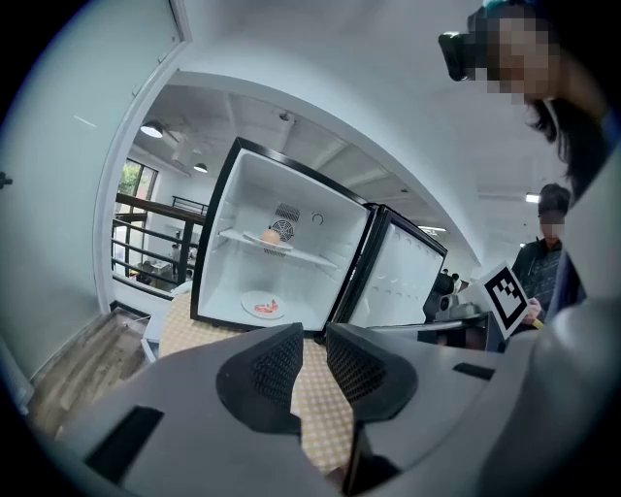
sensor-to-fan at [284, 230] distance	0.544 meters
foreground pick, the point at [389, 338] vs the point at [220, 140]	The point at [389, 338]
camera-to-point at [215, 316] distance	0.331 meters
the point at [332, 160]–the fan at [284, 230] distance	3.842 meters
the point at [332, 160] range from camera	3.542 meters
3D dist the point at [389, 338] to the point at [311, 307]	0.492 meters
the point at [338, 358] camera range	0.093 meters
